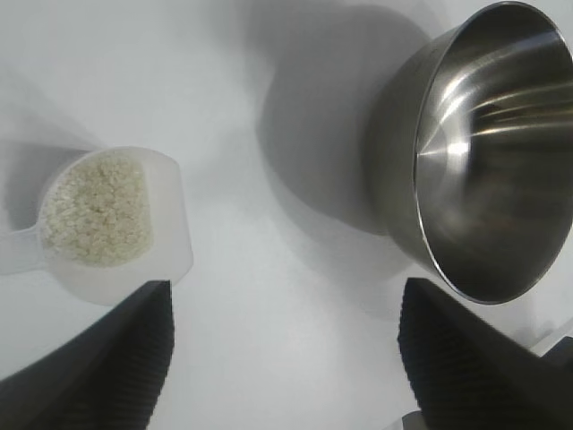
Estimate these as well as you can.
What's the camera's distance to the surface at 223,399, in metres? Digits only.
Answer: 0.333
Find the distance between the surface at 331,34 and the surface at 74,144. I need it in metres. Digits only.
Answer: 0.181
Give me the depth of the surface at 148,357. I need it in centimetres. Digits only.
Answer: 10.3
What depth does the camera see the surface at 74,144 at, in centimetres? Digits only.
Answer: 24.6
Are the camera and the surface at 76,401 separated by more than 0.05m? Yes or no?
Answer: yes
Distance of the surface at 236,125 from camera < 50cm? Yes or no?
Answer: yes
